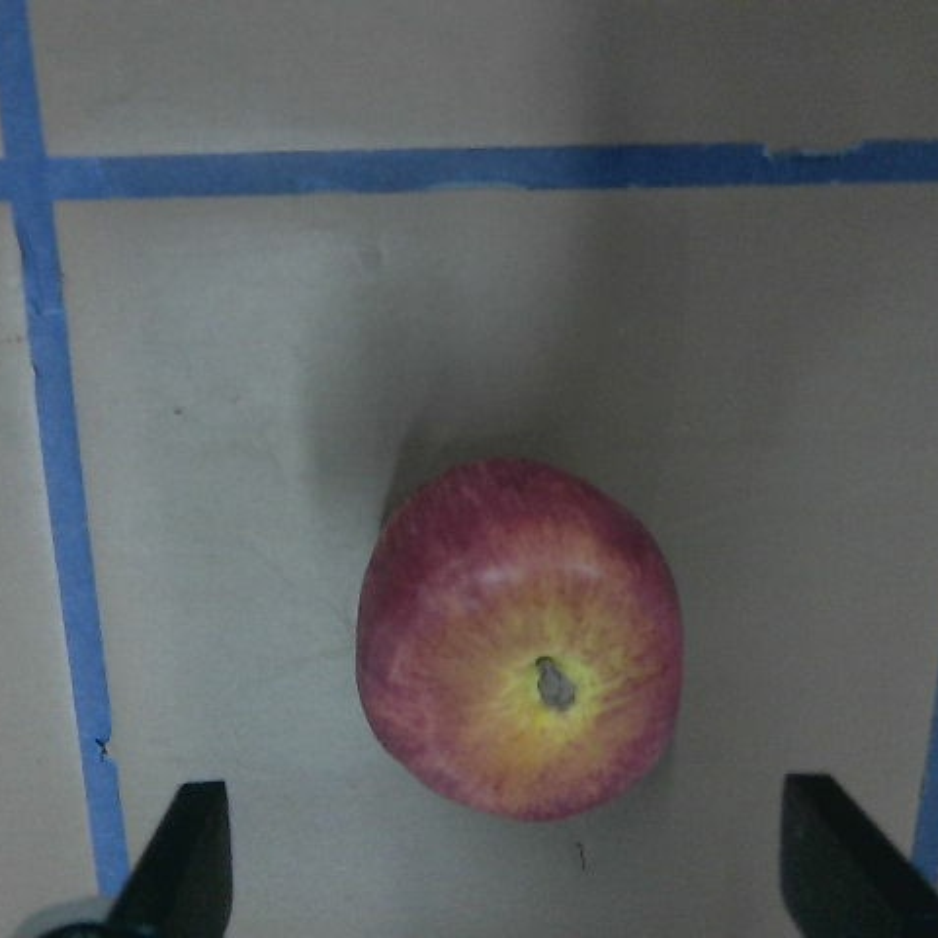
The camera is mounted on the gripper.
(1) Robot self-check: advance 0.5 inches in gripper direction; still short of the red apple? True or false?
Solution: true
